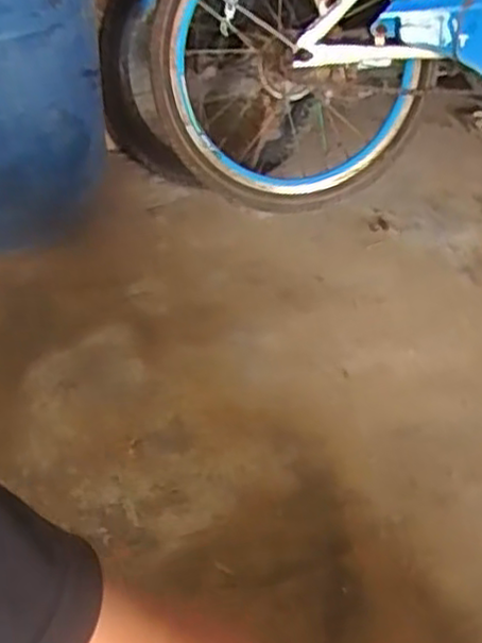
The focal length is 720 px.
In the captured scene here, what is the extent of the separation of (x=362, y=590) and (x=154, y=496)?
31.3 cm

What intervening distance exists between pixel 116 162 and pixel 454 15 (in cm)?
73.9

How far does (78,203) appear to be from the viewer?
136.0 cm

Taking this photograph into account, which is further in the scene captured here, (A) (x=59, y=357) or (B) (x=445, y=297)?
(B) (x=445, y=297)

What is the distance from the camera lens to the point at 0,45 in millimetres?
1062

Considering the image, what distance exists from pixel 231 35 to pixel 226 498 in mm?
834

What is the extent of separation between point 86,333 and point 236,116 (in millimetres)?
522

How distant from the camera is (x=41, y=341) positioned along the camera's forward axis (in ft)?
4.088

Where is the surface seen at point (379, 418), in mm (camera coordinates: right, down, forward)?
(213, 153, 1136)

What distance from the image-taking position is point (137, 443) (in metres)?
1.073

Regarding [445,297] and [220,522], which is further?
[445,297]

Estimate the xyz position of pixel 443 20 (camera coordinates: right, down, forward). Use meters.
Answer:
(0.335, -0.497, 1.340)

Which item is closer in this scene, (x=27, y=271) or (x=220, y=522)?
(x=220, y=522)

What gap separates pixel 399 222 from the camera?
1545 millimetres

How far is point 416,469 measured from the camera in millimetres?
1045

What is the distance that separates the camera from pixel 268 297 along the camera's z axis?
1361 mm

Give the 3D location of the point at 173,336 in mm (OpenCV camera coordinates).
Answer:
(-118, 28, 1254)

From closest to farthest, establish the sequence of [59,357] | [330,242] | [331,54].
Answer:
[59,357] → [331,54] → [330,242]

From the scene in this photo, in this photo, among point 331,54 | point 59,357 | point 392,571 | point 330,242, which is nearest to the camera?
point 392,571

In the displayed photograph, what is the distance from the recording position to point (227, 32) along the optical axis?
139.8 centimetres

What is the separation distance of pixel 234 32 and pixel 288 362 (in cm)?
60.1

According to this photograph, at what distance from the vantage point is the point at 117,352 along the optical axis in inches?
47.47

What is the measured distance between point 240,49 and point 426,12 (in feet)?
1.033
